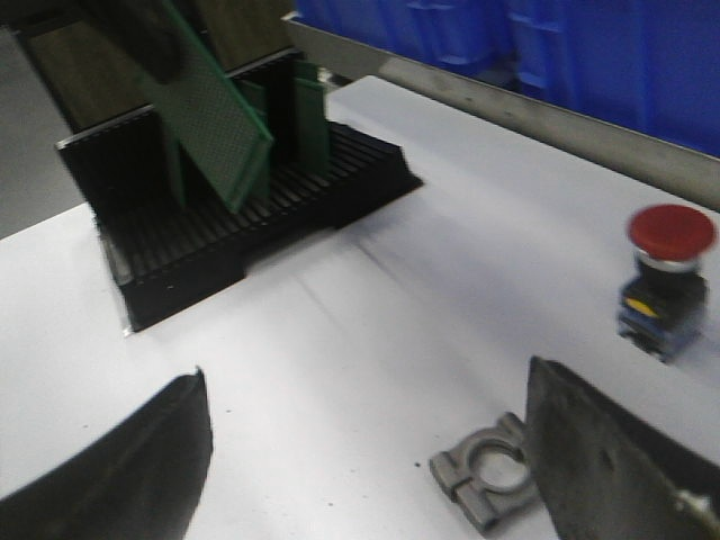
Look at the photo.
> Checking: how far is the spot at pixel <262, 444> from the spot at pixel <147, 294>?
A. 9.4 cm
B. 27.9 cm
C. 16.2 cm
C. 16.2 cm
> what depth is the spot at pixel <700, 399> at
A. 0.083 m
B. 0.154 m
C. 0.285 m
C. 0.285 m
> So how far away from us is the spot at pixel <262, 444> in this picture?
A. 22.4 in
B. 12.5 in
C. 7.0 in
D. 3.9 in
B. 12.5 in
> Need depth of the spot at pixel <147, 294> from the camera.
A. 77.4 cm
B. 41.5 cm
B. 41.5 cm
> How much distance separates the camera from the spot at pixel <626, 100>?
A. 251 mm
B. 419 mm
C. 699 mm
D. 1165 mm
B. 419 mm
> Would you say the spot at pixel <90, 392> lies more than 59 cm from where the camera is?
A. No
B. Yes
A. No
